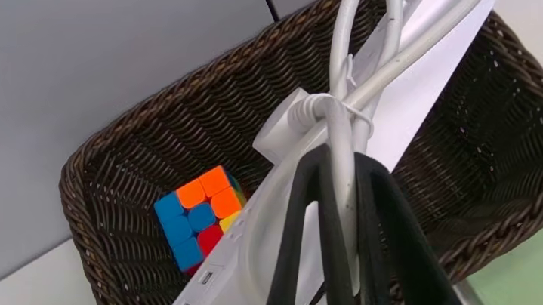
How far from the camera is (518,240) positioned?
25.5 cm

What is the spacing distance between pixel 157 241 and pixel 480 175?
0.252 meters

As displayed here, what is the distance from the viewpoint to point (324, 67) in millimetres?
375

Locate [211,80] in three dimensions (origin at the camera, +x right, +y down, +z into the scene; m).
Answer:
(-0.039, -0.048, 0.335)

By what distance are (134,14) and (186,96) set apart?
70mm

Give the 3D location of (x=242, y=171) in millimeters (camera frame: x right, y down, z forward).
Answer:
(-24, 17, 417)

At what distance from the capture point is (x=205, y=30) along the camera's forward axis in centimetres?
31.7

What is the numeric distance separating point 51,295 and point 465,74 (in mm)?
393

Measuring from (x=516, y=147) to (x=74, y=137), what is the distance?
30.0 cm

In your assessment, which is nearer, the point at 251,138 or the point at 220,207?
the point at 220,207

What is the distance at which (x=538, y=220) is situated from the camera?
254mm

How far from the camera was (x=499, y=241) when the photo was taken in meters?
0.257

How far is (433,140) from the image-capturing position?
14.97 inches

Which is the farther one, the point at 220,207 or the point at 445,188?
the point at 445,188

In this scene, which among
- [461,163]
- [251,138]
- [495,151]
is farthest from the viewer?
[251,138]

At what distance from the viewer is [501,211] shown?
29.0 cm

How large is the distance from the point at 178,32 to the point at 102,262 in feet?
0.494

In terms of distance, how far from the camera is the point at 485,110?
1.089ft

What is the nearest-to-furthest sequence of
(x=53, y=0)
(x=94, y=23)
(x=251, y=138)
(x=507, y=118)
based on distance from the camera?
(x=53, y=0) → (x=94, y=23) → (x=507, y=118) → (x=251, y=138)

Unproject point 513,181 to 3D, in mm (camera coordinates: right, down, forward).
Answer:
(164, 20, 318)

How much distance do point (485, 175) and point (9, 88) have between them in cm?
32.2

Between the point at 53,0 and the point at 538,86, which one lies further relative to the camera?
the point at 538,86

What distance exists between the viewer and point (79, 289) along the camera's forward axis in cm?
43.6
